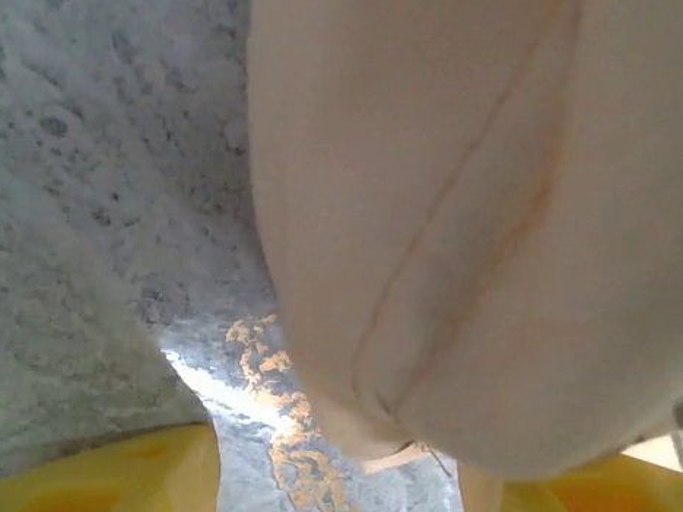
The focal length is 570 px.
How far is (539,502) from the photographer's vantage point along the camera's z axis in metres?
0.07

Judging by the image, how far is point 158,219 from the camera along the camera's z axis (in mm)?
72

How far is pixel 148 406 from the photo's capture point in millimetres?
84

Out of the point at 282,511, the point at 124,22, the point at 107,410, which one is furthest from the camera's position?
the point at 282,511

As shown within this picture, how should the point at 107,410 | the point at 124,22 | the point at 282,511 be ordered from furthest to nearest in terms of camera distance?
the point at 282,511
the point at 107,410
the point at 124,22

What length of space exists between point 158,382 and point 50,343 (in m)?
0.02

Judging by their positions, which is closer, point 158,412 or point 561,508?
point 561,508

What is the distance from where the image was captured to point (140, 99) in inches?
2.56

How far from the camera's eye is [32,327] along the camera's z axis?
0.237 feet

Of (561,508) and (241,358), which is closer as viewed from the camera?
(561,508)

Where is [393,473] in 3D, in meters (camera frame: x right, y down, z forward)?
(0.010, 0.042, 0.111)

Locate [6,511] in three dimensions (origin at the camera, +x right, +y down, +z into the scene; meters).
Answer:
(-0.037, 0.028, 0.063)

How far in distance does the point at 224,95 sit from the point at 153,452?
0.05 m

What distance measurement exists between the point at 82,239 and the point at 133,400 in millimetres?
26

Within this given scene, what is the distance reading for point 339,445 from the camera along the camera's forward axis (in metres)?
0.10

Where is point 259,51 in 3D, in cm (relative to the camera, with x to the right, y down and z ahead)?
(-1.0, -2.4, 6.5)

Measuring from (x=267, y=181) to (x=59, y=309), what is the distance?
0.03 m

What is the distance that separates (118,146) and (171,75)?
0.035 ft

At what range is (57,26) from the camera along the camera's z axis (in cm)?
5.9

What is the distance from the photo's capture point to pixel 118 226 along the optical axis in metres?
0.07

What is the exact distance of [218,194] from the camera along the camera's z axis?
74mm

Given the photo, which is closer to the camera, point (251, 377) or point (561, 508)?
point (561, 508)
